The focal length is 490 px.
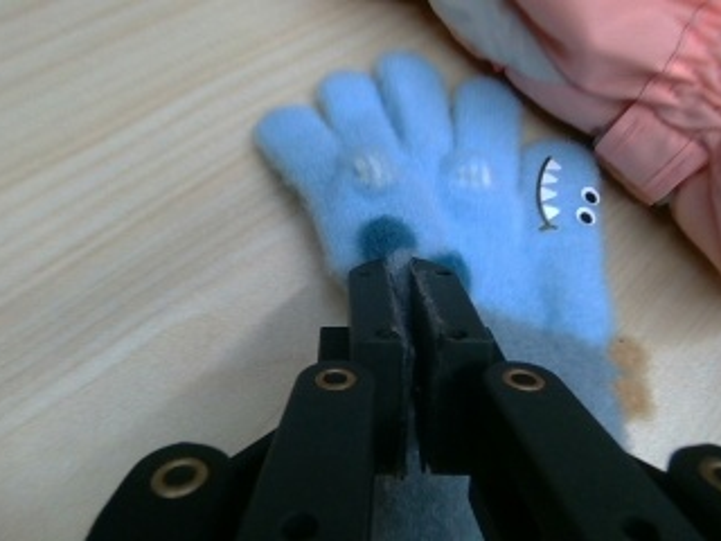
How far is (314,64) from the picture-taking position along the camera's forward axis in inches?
5.80

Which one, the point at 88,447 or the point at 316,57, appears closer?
the point at 88,447

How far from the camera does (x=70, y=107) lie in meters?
0.13

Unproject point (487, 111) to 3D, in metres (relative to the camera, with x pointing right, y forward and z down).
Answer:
(0.036, 0.137, -0.045)

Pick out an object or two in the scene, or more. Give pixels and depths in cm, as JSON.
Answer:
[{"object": "blue glove", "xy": [465, 226], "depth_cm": 10.9}]

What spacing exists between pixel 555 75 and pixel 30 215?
13.7cm

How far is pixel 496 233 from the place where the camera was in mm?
109

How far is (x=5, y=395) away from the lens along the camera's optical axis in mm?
101

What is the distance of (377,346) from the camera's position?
7.6 centimetres

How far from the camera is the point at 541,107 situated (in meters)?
0.15

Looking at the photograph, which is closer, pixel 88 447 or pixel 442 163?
pixel 88 447

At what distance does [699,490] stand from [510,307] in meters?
0.05

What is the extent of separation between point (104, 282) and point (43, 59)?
73 mm

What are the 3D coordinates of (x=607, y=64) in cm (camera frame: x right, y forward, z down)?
(5.8, 11.5, -4.9)

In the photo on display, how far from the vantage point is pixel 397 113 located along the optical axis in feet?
0.41

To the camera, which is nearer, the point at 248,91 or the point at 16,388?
the point at 16,388

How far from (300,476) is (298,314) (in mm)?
64

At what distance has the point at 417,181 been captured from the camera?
4.43 inches
